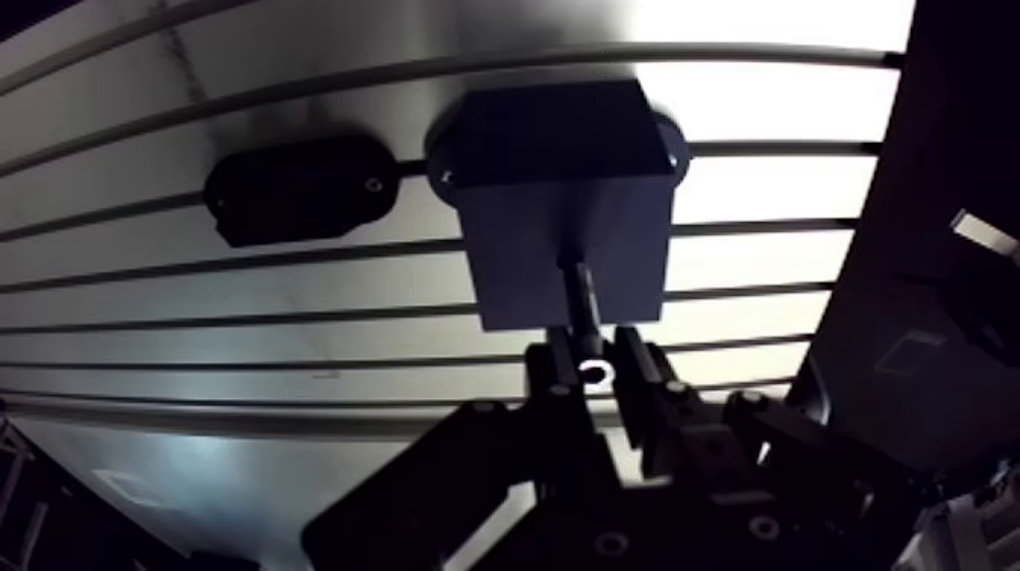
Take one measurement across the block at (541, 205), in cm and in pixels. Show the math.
Real size ≈ 7.4 cm
Edges: (458, 211), (673, 198)
Size in pixels = √((673 - 458)² + (211 - 198)²) = 215 px
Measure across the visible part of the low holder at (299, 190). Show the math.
Real size ≈ 4.6 cm
Edges: (295, 144), (310, 239)
Size in pixels = √((310 - 295)² + (239 - 144)²) = 96 px
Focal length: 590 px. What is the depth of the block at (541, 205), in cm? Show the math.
Distance from the camera = focal length · real size / size in pixels = 590 · 7.4 / 215 = 20.3 cm
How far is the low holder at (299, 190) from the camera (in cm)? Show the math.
Distance from the camera = focal length · real size / size in pixels = 590 · 4.6 / 96 = 28.3 cm
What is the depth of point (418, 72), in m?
0.24
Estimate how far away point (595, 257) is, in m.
0.21
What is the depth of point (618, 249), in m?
0.21
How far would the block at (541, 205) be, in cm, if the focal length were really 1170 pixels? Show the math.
Distance from the camera = focal length · real size / size in pixels = 1170 · 7.4 / 215 = 40.3 cm
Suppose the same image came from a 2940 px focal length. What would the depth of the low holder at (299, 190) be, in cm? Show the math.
Distance from the camera = focal length · real size / size in pixels = 2940 · 4.6 / 96 = 140.9 cm
